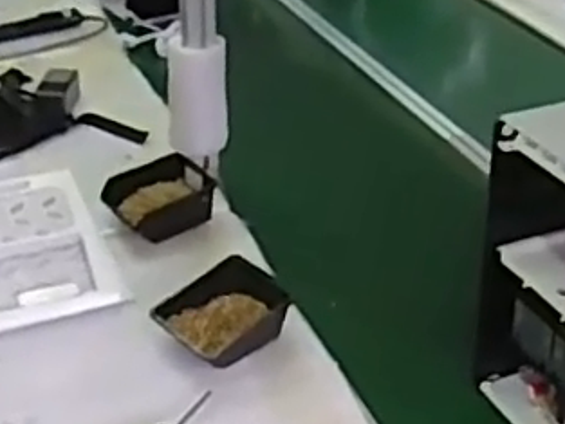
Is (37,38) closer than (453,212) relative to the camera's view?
No

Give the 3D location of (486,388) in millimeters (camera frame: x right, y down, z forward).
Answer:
(238, 206, 1203)

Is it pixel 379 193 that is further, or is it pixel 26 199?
pixel 379 193

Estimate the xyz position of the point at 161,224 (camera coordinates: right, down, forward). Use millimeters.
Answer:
(-169, 17, 1461)

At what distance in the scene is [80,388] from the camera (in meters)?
1.210

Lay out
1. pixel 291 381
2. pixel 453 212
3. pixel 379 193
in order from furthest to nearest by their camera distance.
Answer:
pixel 379 193 > pixel 453 212 > pixel 291 381

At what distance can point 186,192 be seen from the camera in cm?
152.0

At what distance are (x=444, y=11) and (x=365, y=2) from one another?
0.217 m

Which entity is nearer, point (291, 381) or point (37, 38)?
point (291, 381)

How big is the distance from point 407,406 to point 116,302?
39.8 cm

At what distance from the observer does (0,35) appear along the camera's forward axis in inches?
84.79

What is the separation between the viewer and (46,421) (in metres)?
1.169

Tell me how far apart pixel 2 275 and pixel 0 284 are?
1.8 cm

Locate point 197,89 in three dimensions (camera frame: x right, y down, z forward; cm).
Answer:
(-12.1, -17.6, 148.7)

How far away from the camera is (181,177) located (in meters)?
1.547

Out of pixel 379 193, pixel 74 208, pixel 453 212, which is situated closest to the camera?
pixel 74 208

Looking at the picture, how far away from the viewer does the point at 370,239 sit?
1.970 metres

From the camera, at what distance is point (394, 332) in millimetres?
1322

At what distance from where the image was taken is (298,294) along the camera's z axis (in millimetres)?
1444

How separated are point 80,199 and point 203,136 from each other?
0.651ft

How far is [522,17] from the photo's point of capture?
2510 mm

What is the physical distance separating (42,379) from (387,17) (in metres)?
1.844

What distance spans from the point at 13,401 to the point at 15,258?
273 mm
